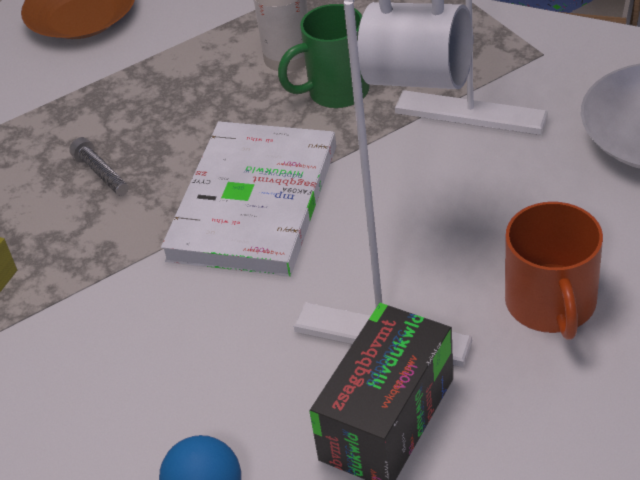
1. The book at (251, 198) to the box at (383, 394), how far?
12.6in
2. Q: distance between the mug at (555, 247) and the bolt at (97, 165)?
19.2in
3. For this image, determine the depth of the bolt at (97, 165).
50.3in
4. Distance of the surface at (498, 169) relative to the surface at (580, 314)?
8.7in
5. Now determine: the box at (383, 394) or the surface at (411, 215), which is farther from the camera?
The surface at (411, 215)
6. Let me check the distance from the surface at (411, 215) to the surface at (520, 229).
5.8in
